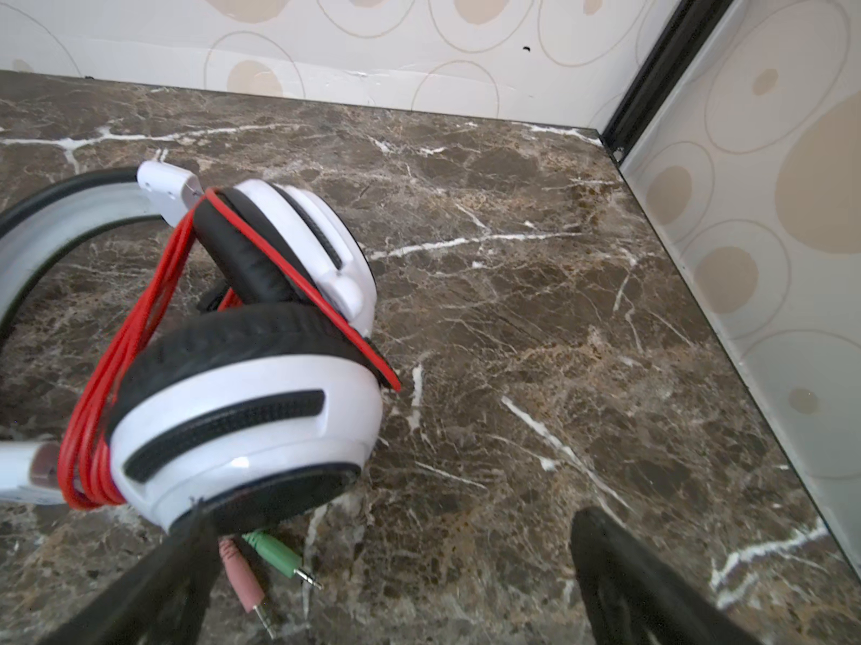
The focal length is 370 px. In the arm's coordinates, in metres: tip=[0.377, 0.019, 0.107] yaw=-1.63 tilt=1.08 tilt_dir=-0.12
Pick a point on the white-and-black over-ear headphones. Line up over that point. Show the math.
White-and-black over-ear headphones: pixel (241, 420)
Spot straight below the gripper: (370, 557)
Error right in the image ~ -0.045 m
Error up in the image ~ 0.026 m
Image right, in the arm's axes = (cos(yaw), sin(yaw)) = (cos(-1.63), sin(-1.63)) = (-0.059, -0.998)
Image up, in the arm's axes = (-sin(yaw), cos(yaw)) = (0.998, -0.059)
Move = error right * image right + error up * image up = -0.045 * (-0.059, -0.998) + 0.026 * (0.998, -0.059) = (0.029, 0.043) m
Target = tip + move = (0.377, 0.019) + (0.029, 0.043) = (0.406, 0.062) m
Length of the move = sqrt(0.029**2 + 0.043**2) = 0.052 m
Lined up to begin with (within 0.02 m)? 0.052 >= 0.02, so no
